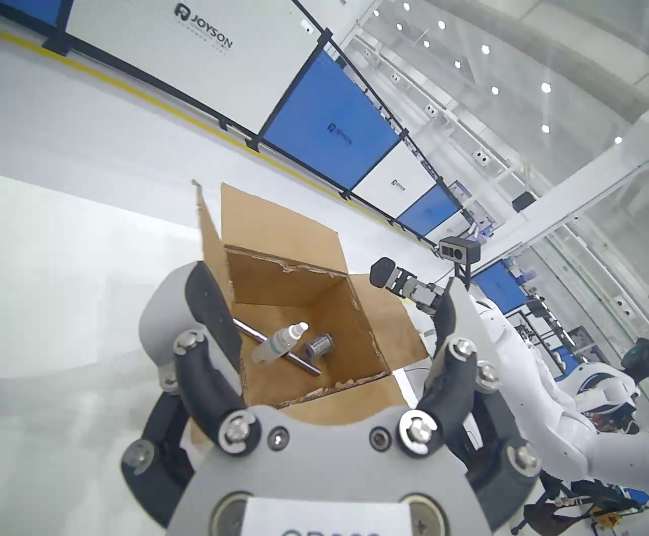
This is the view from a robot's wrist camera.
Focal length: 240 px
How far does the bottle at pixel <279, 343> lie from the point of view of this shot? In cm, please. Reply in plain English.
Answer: Along the camera's viewing axis, the bottle at pixel <279, 343> is 41.1 cm out.
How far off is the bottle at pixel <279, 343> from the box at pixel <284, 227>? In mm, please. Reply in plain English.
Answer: A string stretched from the box at pixel <284, 227> to the bottle at pixel <279, 343> would measure 220 mm.
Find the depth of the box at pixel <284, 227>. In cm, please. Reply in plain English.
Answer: Seen from the camera, the box at pixel <284, 227> lies at a depth of 47.7 cm.
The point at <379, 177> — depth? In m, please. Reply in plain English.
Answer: Seen from the camera, the point at <379, 177> lies at a depth of 3.216 m.
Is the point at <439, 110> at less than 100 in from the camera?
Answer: No.
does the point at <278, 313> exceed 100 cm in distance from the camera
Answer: No.
